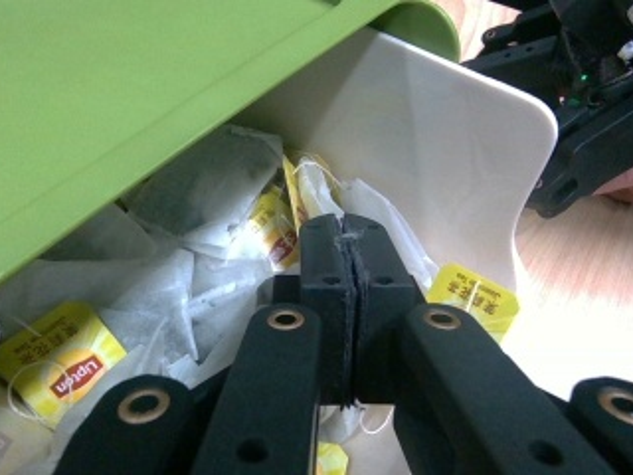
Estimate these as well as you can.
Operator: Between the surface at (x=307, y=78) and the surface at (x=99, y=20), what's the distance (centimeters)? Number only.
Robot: 6.3
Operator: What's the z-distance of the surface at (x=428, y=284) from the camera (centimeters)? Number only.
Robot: 15.0
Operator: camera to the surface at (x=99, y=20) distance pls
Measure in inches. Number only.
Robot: 4.1
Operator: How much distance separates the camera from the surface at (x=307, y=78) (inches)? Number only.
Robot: 5.6
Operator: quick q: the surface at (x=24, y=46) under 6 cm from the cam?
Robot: no
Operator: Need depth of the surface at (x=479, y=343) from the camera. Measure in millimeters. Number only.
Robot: 69
